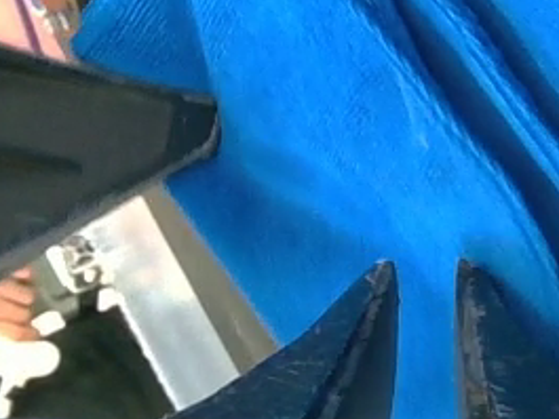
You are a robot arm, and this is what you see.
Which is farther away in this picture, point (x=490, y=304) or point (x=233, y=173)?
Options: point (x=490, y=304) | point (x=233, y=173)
point (x=233, y=173)

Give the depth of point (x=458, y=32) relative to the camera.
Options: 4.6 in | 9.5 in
4.6 in

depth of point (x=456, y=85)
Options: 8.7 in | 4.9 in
4.9 in

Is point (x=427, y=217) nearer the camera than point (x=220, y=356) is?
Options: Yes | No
Yes

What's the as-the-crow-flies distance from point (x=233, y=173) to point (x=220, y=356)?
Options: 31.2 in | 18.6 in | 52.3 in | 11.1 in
11.1 in

